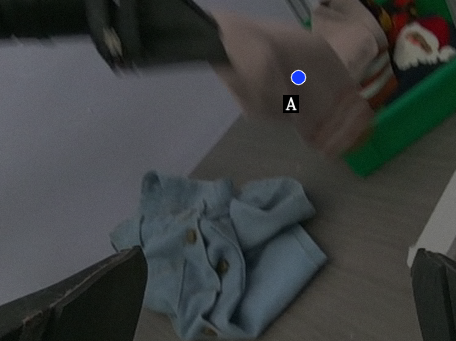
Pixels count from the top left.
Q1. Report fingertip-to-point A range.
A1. Something like 26.2 cm.

